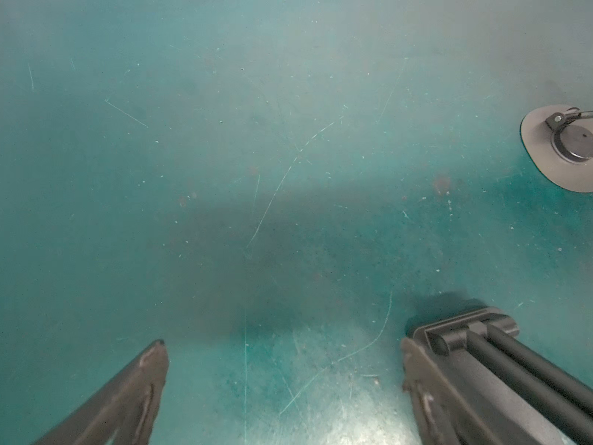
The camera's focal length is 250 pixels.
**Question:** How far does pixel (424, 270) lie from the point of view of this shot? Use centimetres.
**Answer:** 19.7

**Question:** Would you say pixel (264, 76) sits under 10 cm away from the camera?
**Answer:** no

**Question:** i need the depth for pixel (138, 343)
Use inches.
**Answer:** 6.7

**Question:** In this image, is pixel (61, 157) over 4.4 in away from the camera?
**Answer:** yes

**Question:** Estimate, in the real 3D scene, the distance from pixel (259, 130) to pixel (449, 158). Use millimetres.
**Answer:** 169

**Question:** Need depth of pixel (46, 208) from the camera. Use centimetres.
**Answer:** 19.2

